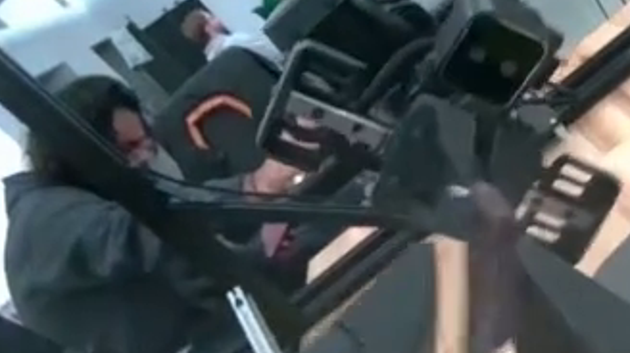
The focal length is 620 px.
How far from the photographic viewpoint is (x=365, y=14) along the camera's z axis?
0.349m

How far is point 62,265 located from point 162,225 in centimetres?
63.5

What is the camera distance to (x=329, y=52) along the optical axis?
0.926ft

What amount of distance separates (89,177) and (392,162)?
52.8 cm

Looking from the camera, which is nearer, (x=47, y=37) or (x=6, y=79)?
(x=6, y=79)

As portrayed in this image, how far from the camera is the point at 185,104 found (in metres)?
2.465

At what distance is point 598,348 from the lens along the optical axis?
2.57 inches

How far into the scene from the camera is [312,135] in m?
0.307

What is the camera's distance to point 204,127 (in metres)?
2.448

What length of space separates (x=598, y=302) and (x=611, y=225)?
1.604 ft

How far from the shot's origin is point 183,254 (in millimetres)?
768

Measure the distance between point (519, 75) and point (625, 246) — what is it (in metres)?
0.254

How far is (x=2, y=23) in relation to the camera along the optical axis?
16.815 ft

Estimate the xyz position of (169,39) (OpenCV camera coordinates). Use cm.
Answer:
(-112.6, -110.0, 519.0)

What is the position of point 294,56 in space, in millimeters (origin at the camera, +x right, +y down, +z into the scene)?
(-8, -54, 281)

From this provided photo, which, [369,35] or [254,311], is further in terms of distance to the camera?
[254,311]

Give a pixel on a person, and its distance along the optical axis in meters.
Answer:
(96,246), 1.250 meters

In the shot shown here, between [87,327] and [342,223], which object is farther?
[87,327]
